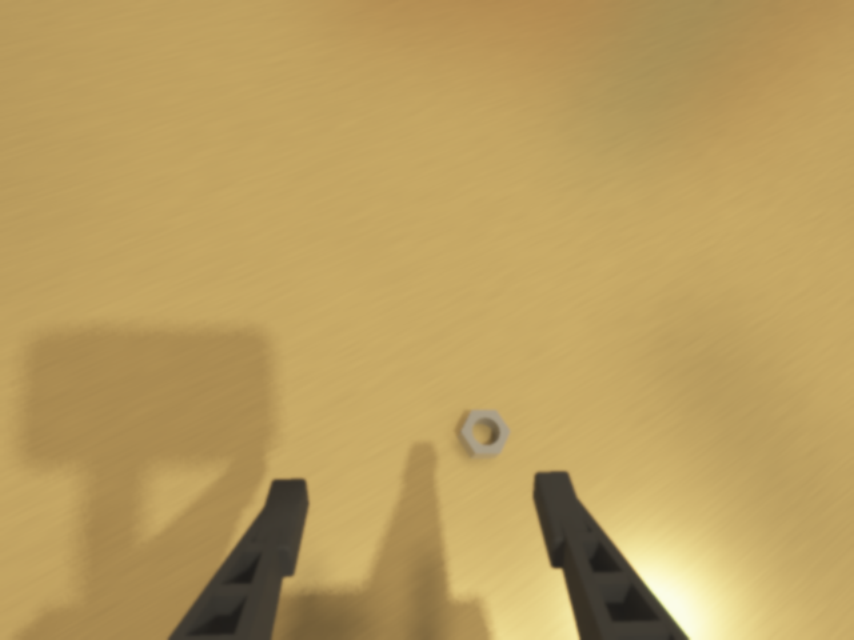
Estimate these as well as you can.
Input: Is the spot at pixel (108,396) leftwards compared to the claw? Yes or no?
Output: yes
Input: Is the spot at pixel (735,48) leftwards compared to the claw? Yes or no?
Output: no
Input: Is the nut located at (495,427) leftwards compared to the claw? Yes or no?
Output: no
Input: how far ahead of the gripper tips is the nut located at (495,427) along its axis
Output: Close to 8.4 cm.
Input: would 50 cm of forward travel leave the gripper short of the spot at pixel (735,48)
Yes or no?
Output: no
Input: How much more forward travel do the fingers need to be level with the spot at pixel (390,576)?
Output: The spot at pixel (390,576): 4.4 cm.
